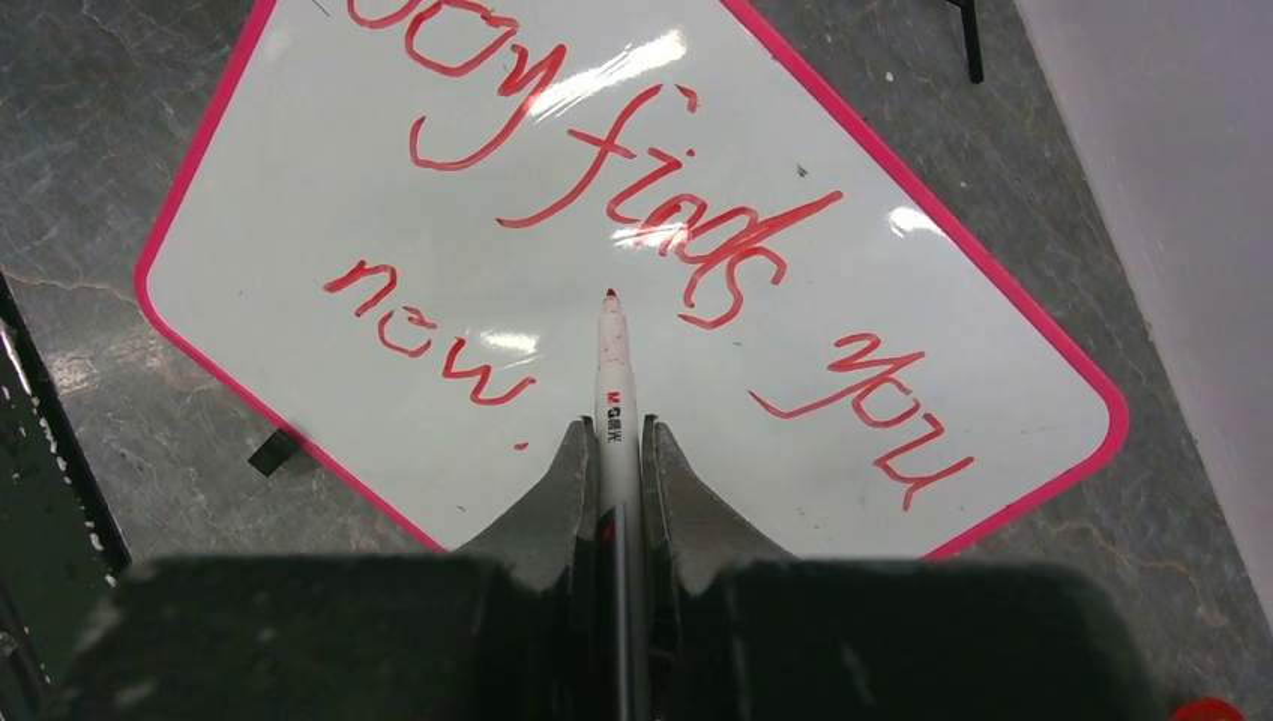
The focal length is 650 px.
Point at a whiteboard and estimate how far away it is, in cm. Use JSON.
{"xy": [466, 164], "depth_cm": 24.8}
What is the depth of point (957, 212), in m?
0.48
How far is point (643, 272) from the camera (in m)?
0.25
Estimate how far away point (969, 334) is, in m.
0.24
